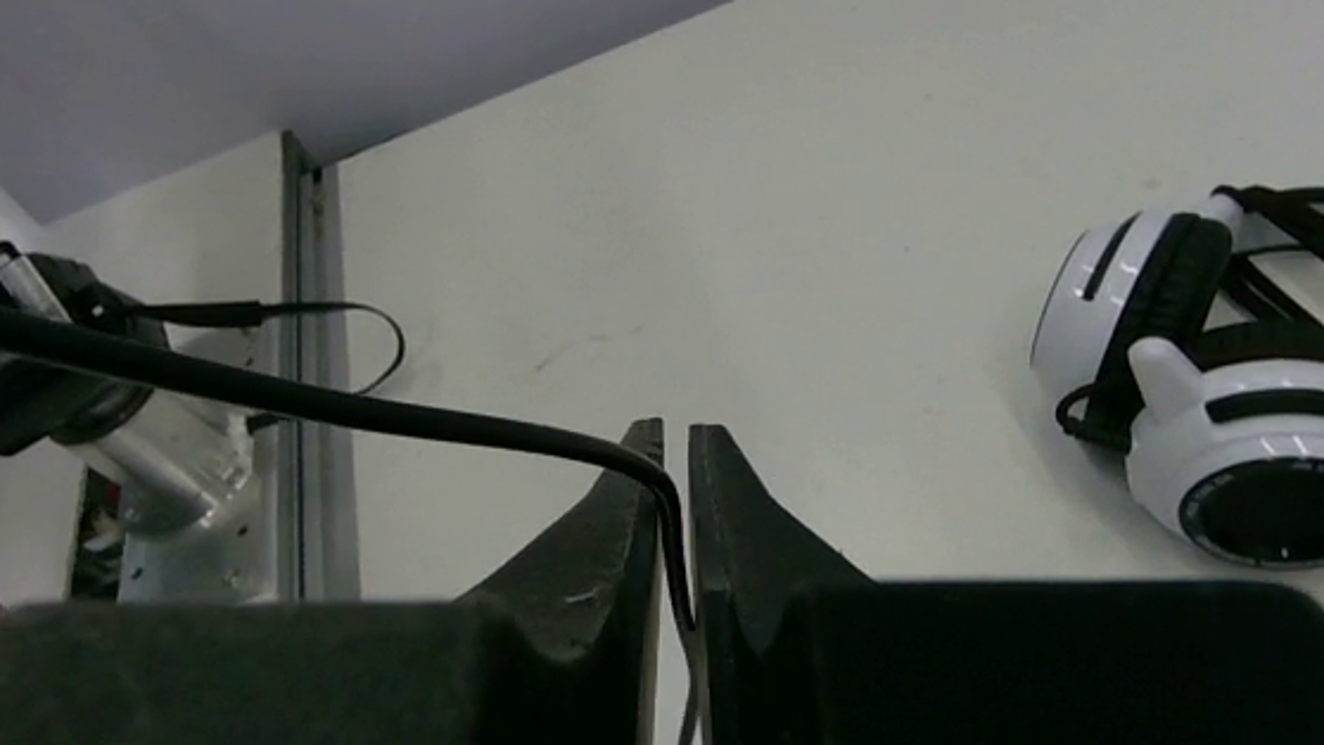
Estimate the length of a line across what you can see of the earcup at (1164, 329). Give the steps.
Actual span ≈ 2.5 cm
Edges: (1124, 311), (1191, 341)
Span in pixels = √((1191 - 1124)² + (341 - 311)²) = 73 px
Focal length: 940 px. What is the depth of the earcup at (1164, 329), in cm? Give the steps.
Depth = focal length · actual span / span in pixels = 940 · 2.5 / 73 = 32.2 cm
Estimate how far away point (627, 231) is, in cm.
56.2
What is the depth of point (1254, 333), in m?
0.317
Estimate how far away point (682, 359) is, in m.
0.492
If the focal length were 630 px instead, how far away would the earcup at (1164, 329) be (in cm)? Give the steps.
Depth = focal length · actual span / span in pixels = 630 · 2.5 / 73 = 21.6 cm
